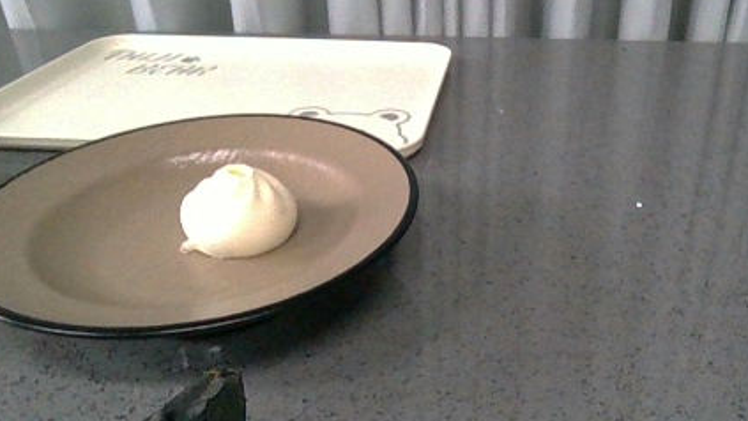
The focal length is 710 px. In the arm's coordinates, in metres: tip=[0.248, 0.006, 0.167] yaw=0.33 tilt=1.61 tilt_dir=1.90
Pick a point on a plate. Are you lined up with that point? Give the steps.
Plate: at (66, 250)
Spot straight below the gripper: below the picture
Gap right in the picture ≈ -0.209 m
Gap up in the picture ≈ 0.230 m
Picture right, in the arm's axes = (cos(yaw), sin(yaw)) = (cos(0.33), sin(0.33)) = (0.946, 0.324)
Picture up, in the arm's axes = (-sin(yaw), cos(yaw)) = (-0.324, 0.946)
Move = gap right × picture right + gap up × picture up = -0.209 × (0.946, 0.324) + 0.230 × (-0.324, 0.946) = (-0.272, 0.150) m
Goal = tip + move = (0.248, 0.006) + (-0.272, 0.150) = (-0.024, 0.156) m
Length of the move = √((-0.272)² + 0.150²) = 0.311 m
Lined up (within 0.02 m)? 0.311 ≥ 0.02, so no
